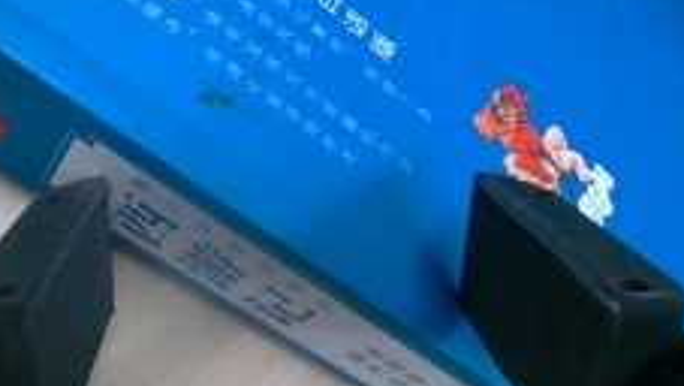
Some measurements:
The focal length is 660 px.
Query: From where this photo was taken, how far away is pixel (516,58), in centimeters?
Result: 13.3 centimeters
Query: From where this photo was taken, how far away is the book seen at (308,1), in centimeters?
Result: 10.2 centimeters
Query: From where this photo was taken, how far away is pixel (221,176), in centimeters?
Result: 8.6 centimeters
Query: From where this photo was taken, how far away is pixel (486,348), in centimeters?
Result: 9.4 centimeters
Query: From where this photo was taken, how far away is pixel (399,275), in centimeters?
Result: 9.8 centimeters
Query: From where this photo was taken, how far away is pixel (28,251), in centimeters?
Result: 6.8 centimeters
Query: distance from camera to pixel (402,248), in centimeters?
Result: 9.9 centimeters
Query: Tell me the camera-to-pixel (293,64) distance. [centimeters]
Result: 9.8 centimeters
